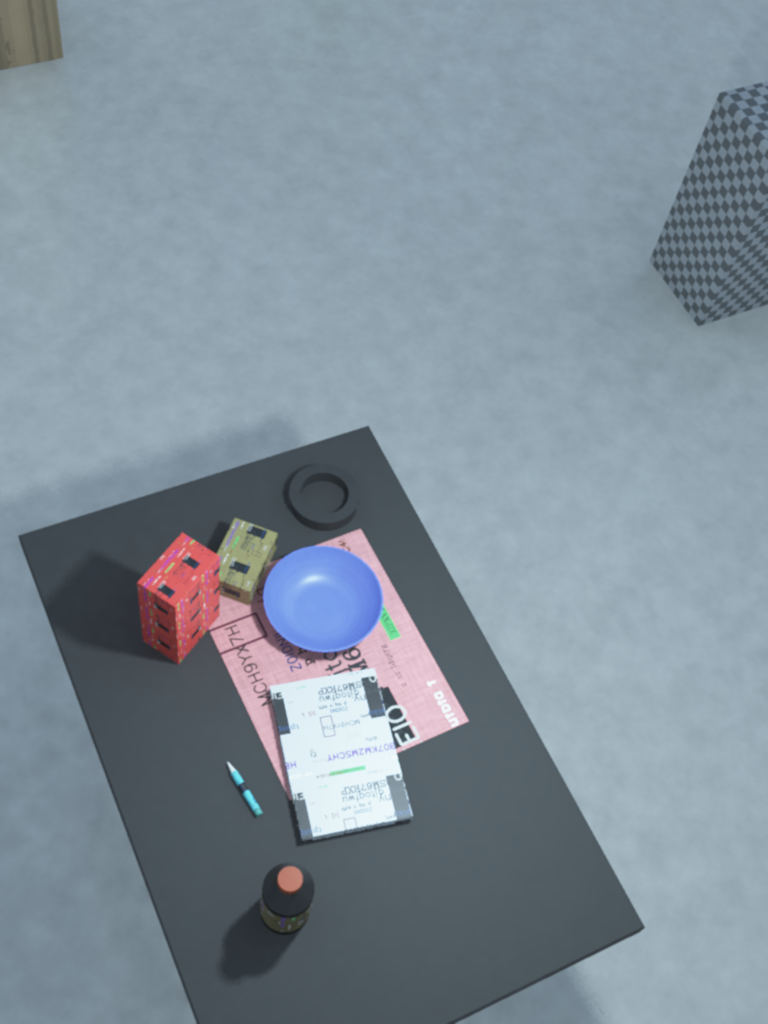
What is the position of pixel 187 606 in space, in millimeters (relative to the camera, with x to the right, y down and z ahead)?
(-265, 127, 1675)

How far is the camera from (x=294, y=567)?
1859 millimetres

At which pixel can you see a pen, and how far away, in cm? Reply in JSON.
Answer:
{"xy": [245, 791], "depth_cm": 168.3}

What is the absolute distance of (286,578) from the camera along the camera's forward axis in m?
1.85

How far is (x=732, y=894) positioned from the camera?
92.35 inches

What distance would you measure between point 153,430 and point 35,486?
0.29 meters

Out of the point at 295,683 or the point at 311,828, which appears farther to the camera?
the point at 295,683

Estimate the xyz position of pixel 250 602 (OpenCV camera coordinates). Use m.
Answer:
(-0.198, 0.134, 1.843)

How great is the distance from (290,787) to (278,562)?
0.33 m

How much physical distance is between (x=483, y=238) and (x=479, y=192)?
0.17 metres

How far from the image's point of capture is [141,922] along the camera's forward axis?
2.20 metres

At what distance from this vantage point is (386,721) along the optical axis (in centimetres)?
175.1

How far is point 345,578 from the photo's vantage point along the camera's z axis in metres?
1.87

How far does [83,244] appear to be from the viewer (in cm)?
302.7

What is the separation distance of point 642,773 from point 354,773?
94.4cm

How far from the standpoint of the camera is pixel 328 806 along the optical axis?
5.498ft

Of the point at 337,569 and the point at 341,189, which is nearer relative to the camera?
the point at 337,569

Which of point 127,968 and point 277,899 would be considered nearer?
point 277,899
